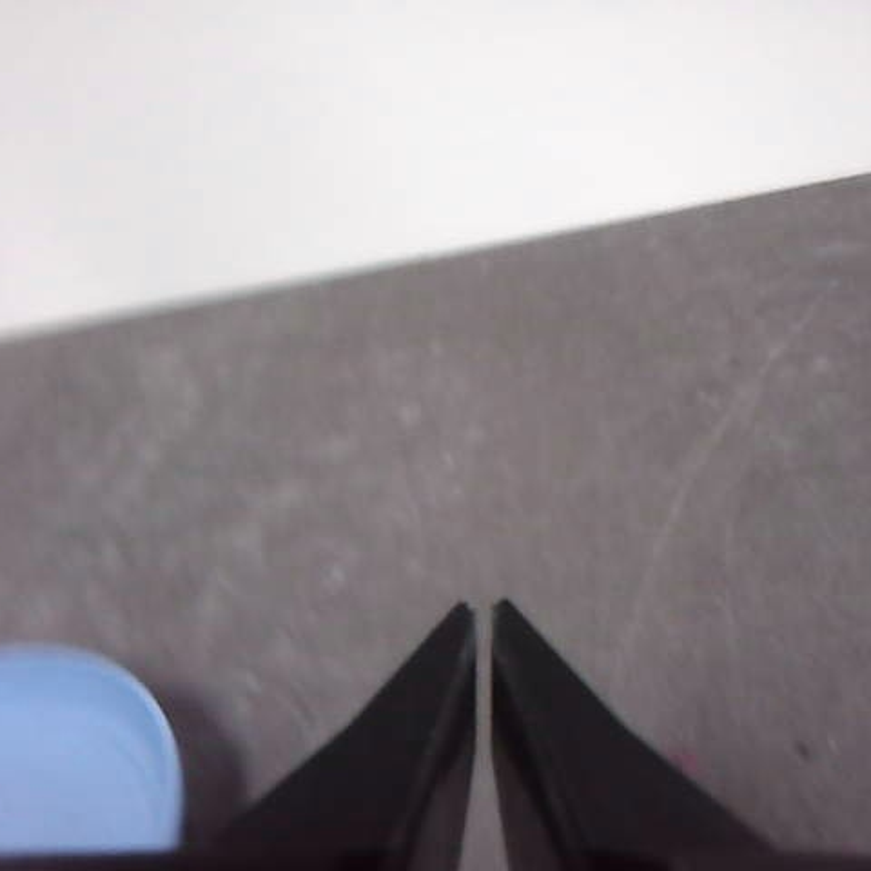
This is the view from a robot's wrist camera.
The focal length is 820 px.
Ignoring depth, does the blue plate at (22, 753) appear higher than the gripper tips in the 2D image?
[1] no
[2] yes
1
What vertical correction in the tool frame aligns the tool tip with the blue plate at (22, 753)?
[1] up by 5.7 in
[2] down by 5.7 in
2
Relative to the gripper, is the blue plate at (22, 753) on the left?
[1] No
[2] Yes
2
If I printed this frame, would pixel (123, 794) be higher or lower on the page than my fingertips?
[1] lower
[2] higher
1
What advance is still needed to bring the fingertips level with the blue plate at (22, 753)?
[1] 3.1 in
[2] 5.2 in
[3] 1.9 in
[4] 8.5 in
2
